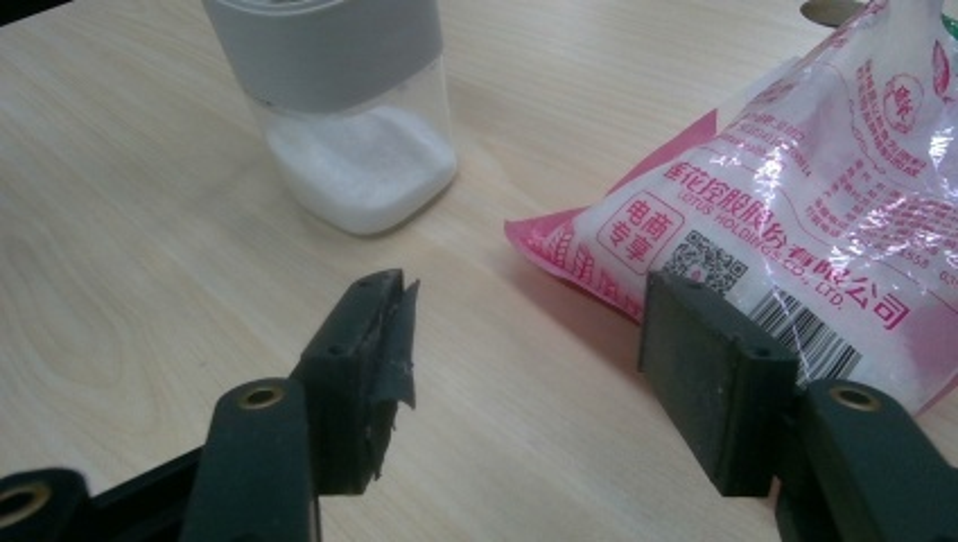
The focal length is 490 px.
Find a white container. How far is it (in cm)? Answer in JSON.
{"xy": [333, 59], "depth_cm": 16.0}
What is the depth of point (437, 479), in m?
0.16
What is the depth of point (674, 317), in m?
0.09
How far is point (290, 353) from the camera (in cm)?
19.0
